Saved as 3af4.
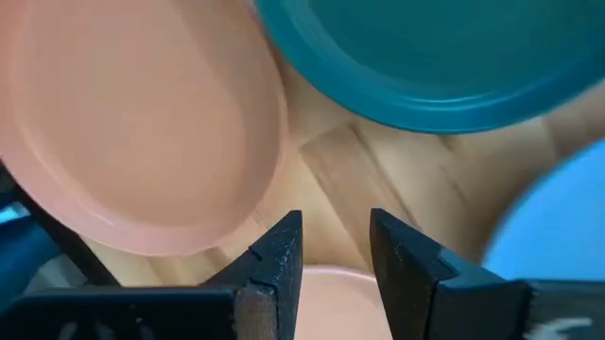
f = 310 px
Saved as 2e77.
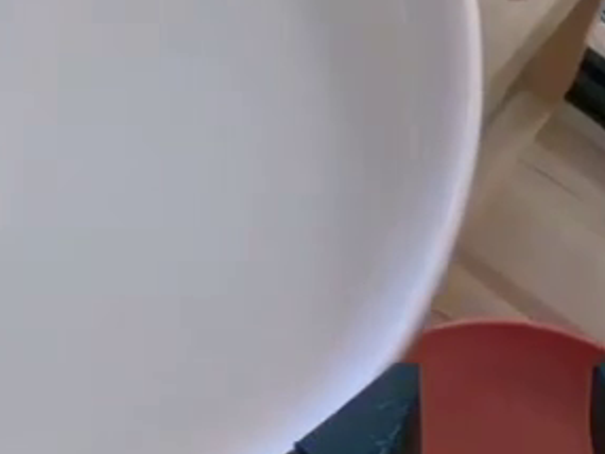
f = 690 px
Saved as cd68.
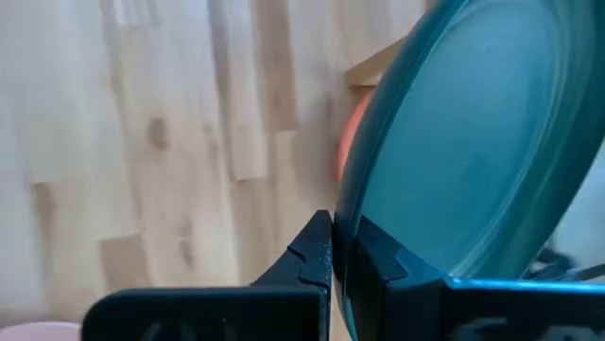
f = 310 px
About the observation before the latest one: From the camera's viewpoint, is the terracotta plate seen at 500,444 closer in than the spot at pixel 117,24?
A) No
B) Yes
A

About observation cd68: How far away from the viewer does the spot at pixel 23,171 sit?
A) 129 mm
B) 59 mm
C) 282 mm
C

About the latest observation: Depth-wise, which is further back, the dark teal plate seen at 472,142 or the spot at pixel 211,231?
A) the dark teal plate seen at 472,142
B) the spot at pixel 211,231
B

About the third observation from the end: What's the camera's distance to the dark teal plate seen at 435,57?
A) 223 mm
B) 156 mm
B

